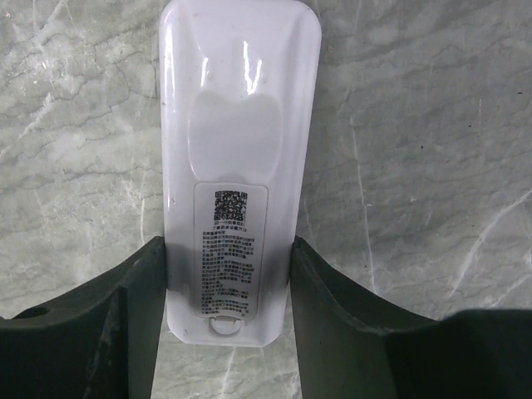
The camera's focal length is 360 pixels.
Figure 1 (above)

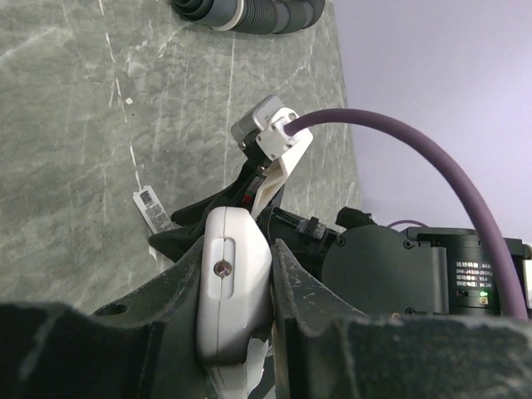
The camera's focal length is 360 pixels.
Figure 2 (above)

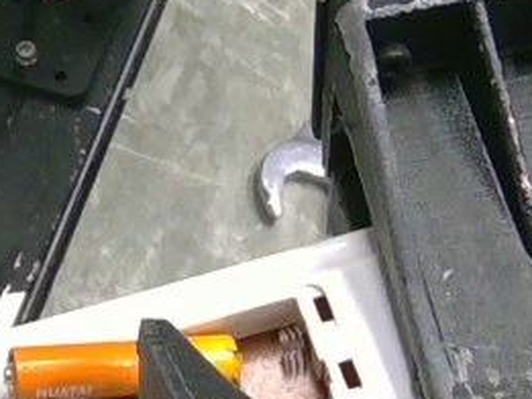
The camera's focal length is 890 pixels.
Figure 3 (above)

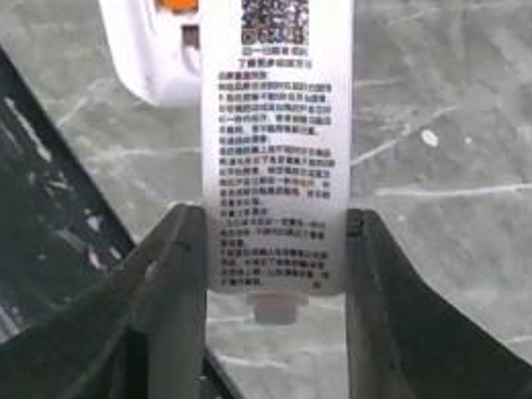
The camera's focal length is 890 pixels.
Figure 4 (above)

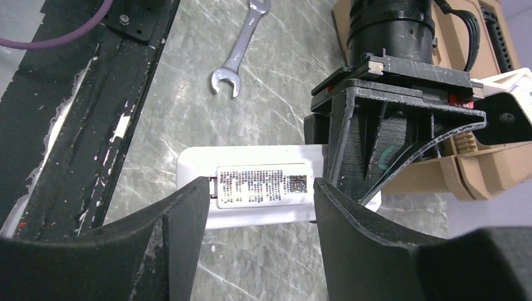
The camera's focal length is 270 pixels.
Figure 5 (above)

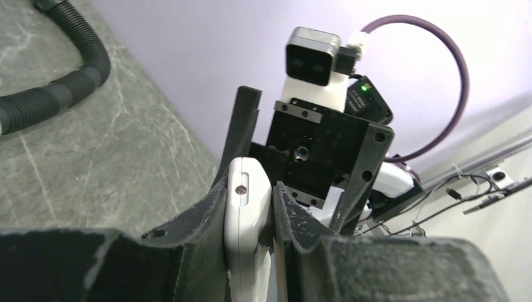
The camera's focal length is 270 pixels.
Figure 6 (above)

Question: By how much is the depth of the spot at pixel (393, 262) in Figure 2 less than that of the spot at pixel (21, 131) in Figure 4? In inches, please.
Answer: 7.2 inches.

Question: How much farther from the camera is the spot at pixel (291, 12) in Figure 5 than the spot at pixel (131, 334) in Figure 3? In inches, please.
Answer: 14.1 inches.

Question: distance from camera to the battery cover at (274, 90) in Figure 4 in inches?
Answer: Around 5.7 inches.

